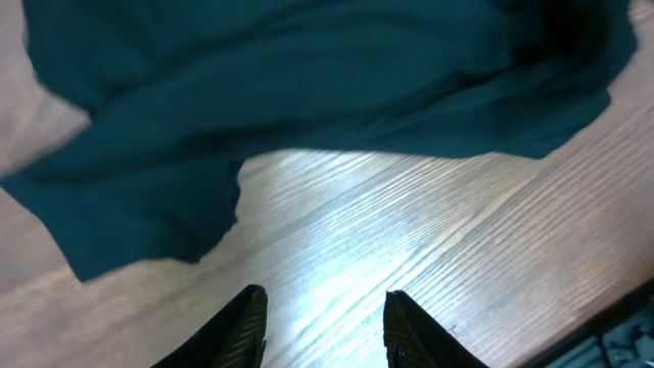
- How far is the cloth seen at (215,82) from the end of the gripper fingers?
- 23.5 centimetres
